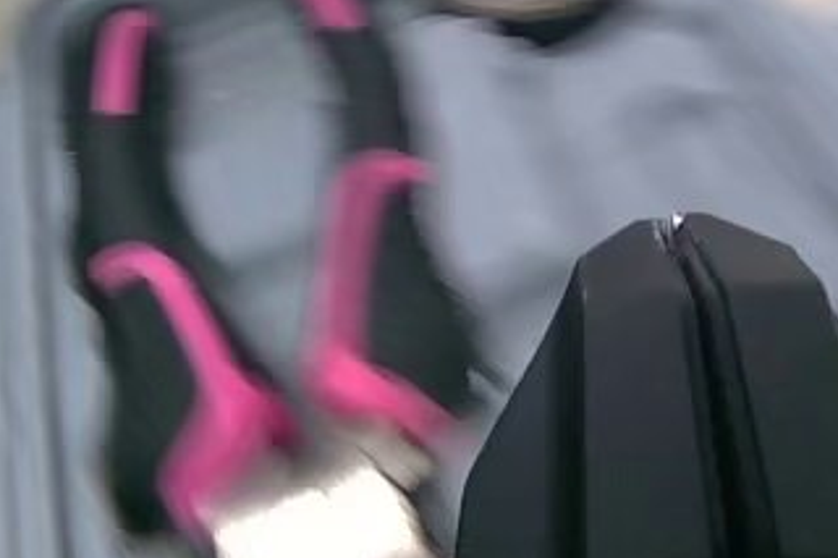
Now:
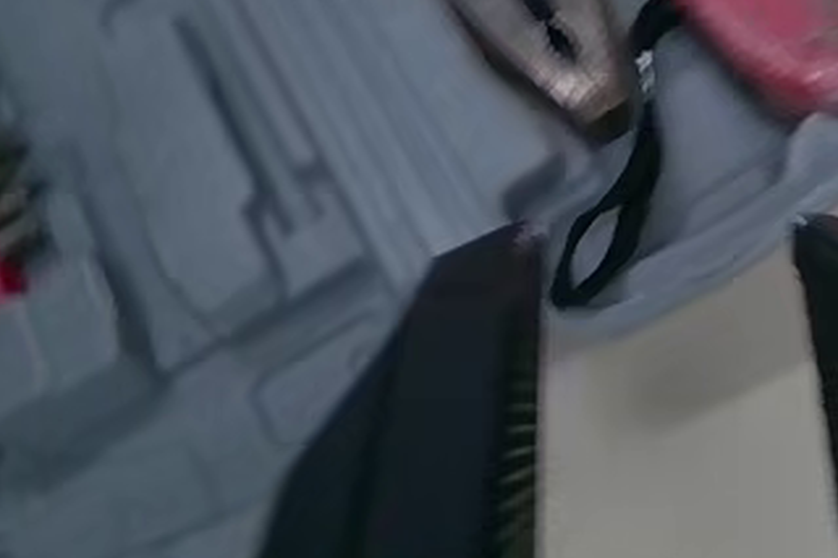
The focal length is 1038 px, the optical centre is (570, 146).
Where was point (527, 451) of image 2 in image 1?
on the gripper
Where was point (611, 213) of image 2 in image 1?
out of view
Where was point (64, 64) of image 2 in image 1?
out of view
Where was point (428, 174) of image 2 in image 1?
out of view
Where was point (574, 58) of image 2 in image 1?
out of view
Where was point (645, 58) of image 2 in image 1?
out of view
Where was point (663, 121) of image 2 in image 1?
out of view
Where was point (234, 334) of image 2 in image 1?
out of view
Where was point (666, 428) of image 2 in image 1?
out of view
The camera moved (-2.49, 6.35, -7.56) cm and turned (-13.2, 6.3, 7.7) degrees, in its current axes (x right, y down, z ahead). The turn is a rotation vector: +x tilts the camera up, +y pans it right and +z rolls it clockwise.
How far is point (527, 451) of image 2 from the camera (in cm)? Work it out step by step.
In image 1: it moves with the camera, so can't triangulate
Estimated depth ≈ 7.4 cm
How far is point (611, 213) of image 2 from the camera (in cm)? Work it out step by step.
In image 1: out of view, so can't triangulate
Estimated depth ≈ 18.5 cm
